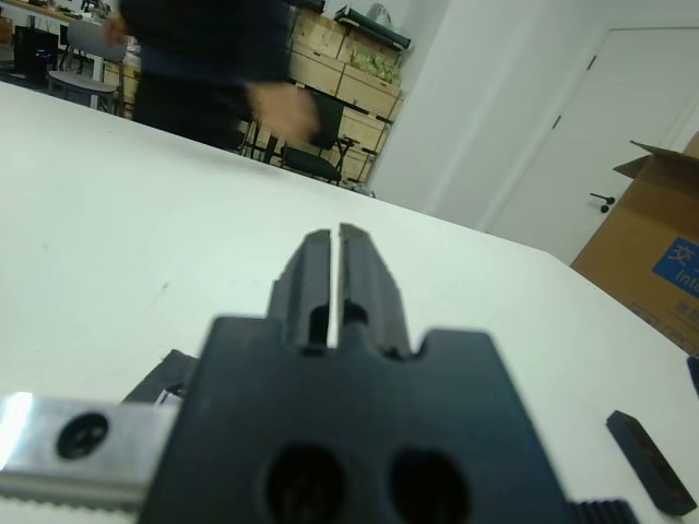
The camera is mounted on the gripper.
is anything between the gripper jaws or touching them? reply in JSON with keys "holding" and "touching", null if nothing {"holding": null, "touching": null}
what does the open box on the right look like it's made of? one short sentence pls It looks like it's made of brown cardboard.
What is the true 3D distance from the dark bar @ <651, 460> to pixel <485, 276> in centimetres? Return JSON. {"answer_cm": 33.5}
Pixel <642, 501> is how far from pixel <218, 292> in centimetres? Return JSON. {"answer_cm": 36.0}
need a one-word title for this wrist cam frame Workspace
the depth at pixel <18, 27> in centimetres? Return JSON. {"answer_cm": 237.8}
